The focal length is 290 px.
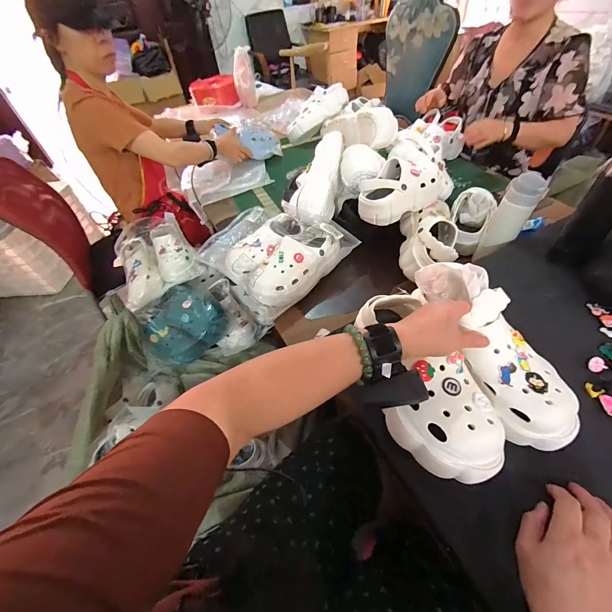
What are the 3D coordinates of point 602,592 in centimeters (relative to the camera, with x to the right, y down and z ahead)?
(27.2, 26.3, 26.9)

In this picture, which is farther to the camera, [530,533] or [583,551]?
[530,533]

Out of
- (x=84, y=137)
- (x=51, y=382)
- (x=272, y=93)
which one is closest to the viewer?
(x=84, y=137)

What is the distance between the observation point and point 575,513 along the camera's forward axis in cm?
30.6

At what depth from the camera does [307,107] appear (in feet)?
4.157

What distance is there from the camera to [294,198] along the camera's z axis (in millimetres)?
752

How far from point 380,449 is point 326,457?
0.104 meters

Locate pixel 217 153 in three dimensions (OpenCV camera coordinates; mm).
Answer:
(-319, -549, 1056)

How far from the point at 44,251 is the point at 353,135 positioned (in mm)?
1747

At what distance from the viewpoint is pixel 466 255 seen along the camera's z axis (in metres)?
0.781

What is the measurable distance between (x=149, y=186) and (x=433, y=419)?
1154 mm

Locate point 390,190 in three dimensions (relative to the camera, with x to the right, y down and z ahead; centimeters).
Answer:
(20.1, -27.5, 70.2)

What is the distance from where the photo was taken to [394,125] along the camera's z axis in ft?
2.511

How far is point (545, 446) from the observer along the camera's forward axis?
364 millimetres

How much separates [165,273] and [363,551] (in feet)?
2.754

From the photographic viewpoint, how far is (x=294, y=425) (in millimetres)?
862

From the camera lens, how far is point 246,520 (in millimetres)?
475

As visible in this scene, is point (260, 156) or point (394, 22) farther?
point (394, 22)

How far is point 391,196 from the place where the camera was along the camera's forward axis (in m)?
0.687

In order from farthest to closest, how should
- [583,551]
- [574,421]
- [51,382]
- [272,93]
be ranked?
[272,93], [51,382], [574,421], [583,551]

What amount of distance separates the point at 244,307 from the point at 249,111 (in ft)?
4.493

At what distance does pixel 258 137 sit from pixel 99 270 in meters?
0.806

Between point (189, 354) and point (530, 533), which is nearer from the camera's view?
point (530, 533)
